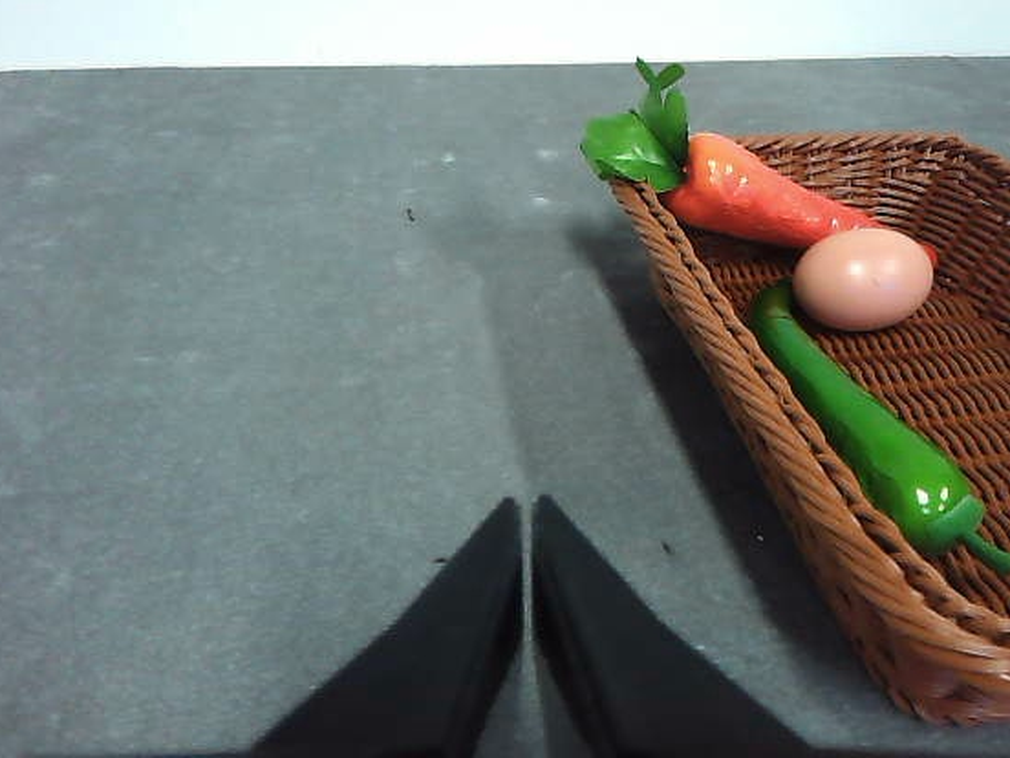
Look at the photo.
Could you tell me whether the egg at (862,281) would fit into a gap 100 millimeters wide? yes
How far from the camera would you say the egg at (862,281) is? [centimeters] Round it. roughly 34 centimeters
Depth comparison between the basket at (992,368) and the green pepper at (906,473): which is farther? the basket
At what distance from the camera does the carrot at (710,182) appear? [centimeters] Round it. roughly 37 centimeters
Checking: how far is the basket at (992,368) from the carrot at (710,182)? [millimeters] roughly 141 millimeters
